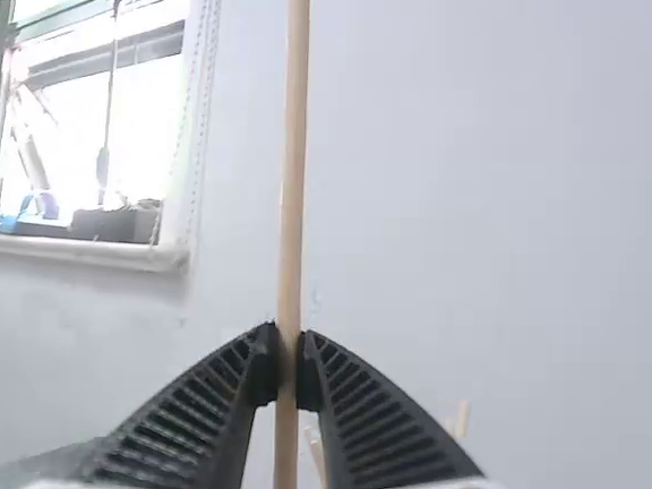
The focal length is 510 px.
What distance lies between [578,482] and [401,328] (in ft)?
0.676

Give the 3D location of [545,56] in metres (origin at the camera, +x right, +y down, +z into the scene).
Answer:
(0.197, -0.170, 0.462)

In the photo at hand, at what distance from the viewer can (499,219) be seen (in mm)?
486

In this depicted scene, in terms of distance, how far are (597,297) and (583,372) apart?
6.7 centimetres

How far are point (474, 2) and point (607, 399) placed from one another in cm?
38.4

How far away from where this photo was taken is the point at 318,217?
60.5 cm

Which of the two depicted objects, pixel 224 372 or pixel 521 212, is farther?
pixel 521 212

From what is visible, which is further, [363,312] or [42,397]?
[42,397]

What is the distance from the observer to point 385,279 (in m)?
0.555

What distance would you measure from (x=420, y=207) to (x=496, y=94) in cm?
13.0

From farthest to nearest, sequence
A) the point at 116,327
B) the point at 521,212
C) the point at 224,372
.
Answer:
the point at 116,327
the point at 521,212
the point at 224,372

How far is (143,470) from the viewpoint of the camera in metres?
0.080

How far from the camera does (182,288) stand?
0.724 metres

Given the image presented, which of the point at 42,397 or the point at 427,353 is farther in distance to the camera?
the point at 42,397

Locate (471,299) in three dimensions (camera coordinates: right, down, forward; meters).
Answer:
(0.142, 0.054, 0.502)

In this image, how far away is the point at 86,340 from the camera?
855 millimetres

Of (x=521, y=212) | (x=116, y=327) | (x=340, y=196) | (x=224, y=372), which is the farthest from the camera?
(x=116, y=327)

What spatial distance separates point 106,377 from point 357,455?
0.835 meters

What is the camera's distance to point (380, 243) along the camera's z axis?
0.558 metres

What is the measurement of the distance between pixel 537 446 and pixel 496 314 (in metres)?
0.122

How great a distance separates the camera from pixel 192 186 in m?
0.719

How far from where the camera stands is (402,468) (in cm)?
8.3

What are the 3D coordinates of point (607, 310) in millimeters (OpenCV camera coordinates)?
(237, 56, 434)
